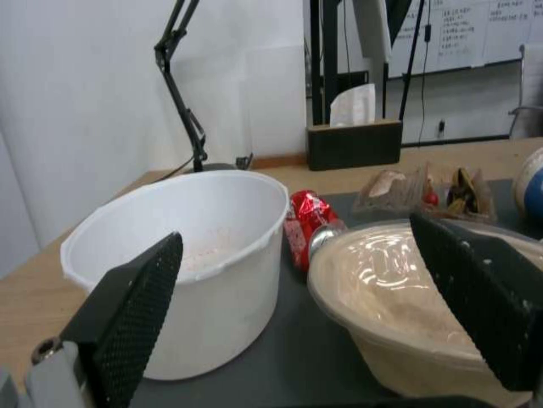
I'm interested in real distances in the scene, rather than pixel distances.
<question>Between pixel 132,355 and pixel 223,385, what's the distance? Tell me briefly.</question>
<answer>It's about 174 millimetres.</answer>
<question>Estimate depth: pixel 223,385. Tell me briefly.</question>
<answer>That's 238 millimetres.</answer>
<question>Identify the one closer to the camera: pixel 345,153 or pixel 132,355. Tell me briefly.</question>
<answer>Should be pixel 132,355.</answer>
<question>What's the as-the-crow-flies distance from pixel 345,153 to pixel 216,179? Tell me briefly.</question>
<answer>~391 millimetres</answer>
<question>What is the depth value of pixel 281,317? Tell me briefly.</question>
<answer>It's about 299 millimetres away.</answer>
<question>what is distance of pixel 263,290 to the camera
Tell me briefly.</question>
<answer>262 millimetres or so.</answer>
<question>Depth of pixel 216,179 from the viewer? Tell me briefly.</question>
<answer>Estimated at 404 millimetres.</answer>
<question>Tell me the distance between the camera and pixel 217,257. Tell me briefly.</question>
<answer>404 millimetres, roughly.</answer>
